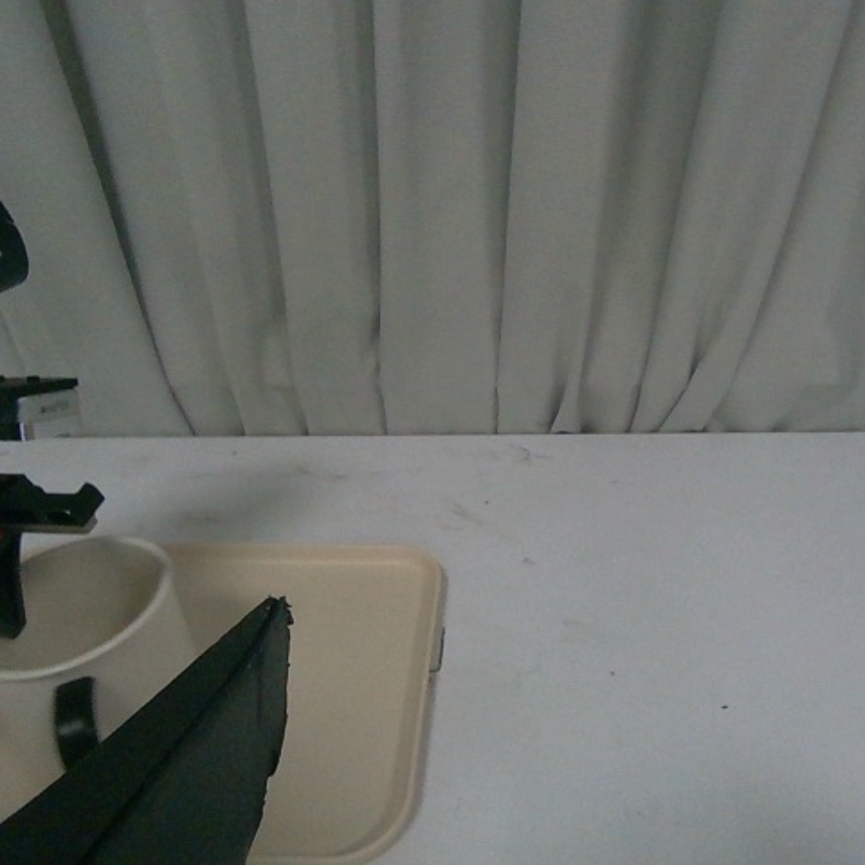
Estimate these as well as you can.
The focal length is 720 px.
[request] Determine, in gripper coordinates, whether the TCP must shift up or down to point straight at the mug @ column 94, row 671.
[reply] down
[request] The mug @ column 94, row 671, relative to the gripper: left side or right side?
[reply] left
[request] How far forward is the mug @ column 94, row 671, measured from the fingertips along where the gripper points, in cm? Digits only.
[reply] 13.7
